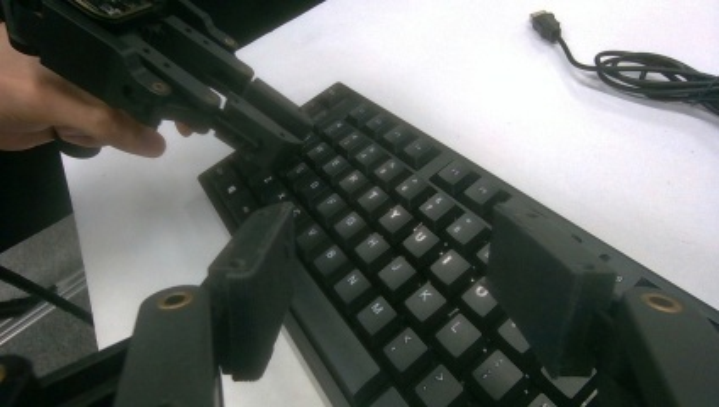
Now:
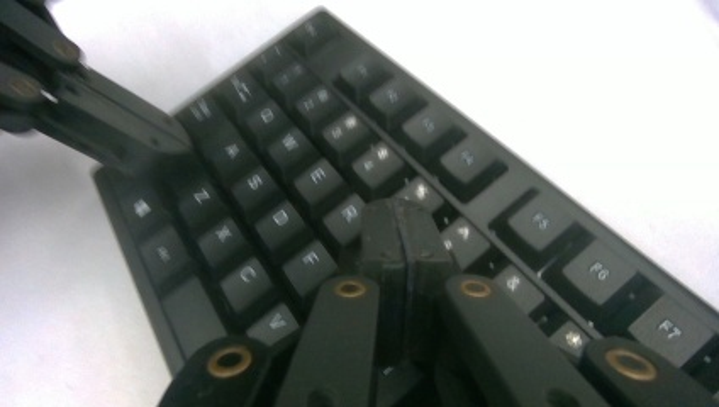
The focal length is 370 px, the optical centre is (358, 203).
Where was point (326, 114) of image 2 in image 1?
[340, 134]
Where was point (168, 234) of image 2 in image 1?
[248, 200]
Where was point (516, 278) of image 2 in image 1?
[440, 198]
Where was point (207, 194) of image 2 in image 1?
[271, 178]
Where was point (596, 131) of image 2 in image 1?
[501, 138]
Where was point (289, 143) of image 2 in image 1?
[319, 149]
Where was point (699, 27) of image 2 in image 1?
[562, 81]
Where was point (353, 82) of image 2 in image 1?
[356, 117]
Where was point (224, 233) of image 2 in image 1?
[282, 196]
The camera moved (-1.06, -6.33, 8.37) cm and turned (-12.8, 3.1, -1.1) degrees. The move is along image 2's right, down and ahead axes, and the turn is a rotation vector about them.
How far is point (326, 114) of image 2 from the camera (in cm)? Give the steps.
Match in image 1: (340, 134)
Lens distortion: small
With the camera's turn undone = (340, 134) rotated by (12.8, -3.1, 1.1) degrees = (320, 42)
Shift in y = 42 − 114 = -72 px
Pixels from centre = 42 − 203 = -161 px
Depth = (focal length × move down − pixels from centre × move ahead) / shift = (370 × (-6.33) − (-161) × 8.37) / (-72) = (-2342.1 − (-1347.57)) / (-72) = -994.53 / (-72) = 13.8 cm
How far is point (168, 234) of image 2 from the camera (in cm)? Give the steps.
Match in image 1: (248, 200)
Lens distortion: small
With the camera's turn undone = (248, 200) rotated by (12.8, -3.1, 1.1) degrees = (223, 112)
Shift in y = 112 − 234 = -122 px
Pixels from centre = 112 − 203 = -91 px
Depth = (focal length × move down − pixels from centre × move ahead) / shift = (370 × (-6.33) − (-91) × 8.37) / (-122) = (-2342.1 − (-761.67)) / (-122) = -1580.43 / (-122) = 13.0 cm
